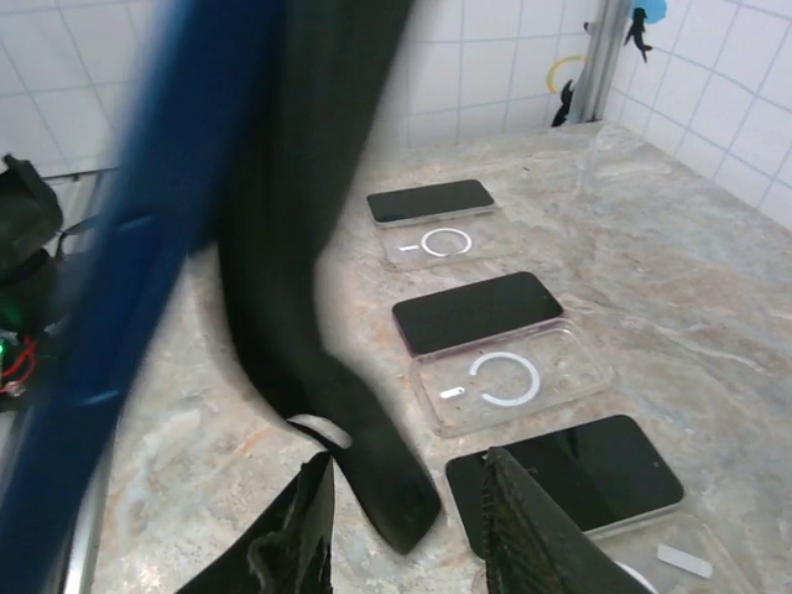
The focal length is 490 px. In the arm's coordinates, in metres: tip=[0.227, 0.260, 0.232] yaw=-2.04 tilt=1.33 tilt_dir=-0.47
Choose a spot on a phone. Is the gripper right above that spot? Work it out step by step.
Phone: at (465, 314)
Spot straight below the gripper: below the picture
Offset right in the picture ≈ 0.048 m
Offset up in the picture ≈ 0.273 m
Picture right, in the arm's axes = (cos(yaw), sin(yaw)) = (cos(-2.04), sin(-2.04)) = (-0.452, -0.892)
Picture up, in the arm's axes = (-sin(yaw), cos(yaw)) = (0.892, -0.452)
Move = offset right × picture right + offset up × picture up = 0.048 × (-0.452, -0.892) + 0.273 × (0.892, -0.452) = (0.222, -0.166) m
New position = tip + move = (0.227, 0.260) + (0.222, -0.166) = (0.449, 0.094) m
Distance to move = √(0.222² + (-0.166)²) = 0.277 m
Lined up (within 0.02 m)? 0.277 ≥ 0.02, so no
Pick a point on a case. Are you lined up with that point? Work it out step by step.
Case: at (477, 386)
Spot straight below the gripper: below the picture
Offset right in the picture ≈ 0.050 m
Offset up in the picture ≈ 0.199 m
Picture right, in the arm's axes = (cos(yaw), sin(yaw)) = (cos(-2.04), sin(-2.04)) = (-0.452, -0.892)
Picture up, in the arm's axes = (-sin(yaw), cos(yaw)) = (0.892, -0.452)
Move = offset right × picture right + offset up × picture up = 0.050 × (-0.452, -0.892) + 0.199 × (0.892, -0.452) = (0.155, -0.135) m
New position = tip + move = (0.227, 0.260) + (0.155, -0.135) = (0.382, 0.125) m
Distance to move = √(0.155² + (-0.135)²) = 0.206 m
Lined up (within 0.02 m)? 0.206 ≥ 0.02, so no
